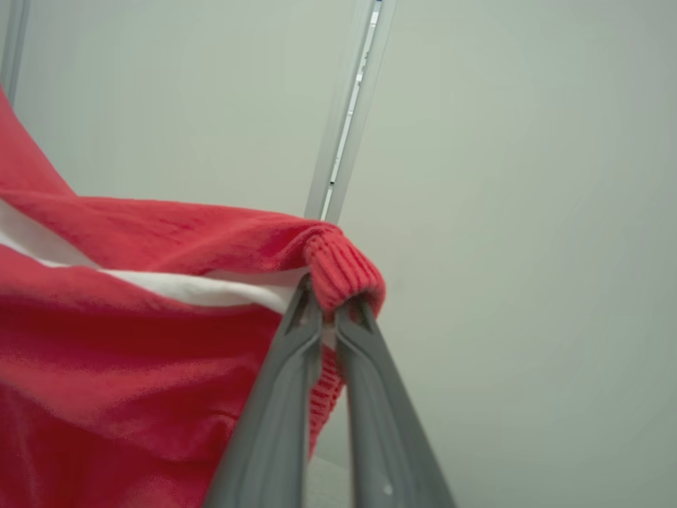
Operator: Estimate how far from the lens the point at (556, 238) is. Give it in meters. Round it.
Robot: ~0.67 meters
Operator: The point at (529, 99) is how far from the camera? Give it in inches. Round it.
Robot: ~26 inches
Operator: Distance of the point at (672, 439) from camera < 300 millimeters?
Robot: No
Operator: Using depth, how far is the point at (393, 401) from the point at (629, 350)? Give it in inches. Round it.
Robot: ~31 inches
